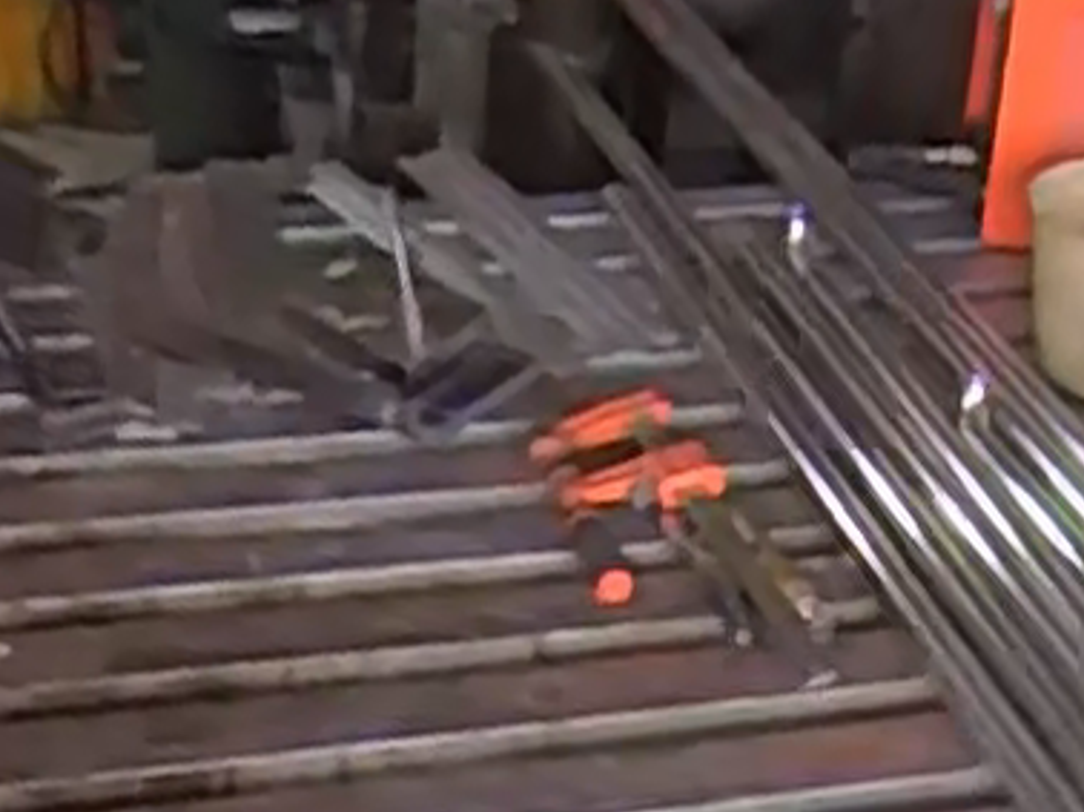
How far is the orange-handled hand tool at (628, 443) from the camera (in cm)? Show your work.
Edges: (533, 463), (722, 464)
Actual span across the view ≈ 11.0 cm
Span in the image = sqrt((722 - 533)^2 + (464 - 463)^2) = 189 px
Focal length ≈ 2160 px
Distance from the camera = focal length * actual span / span in the image = 2160 * 11.0 / 189 = 125.7 cm
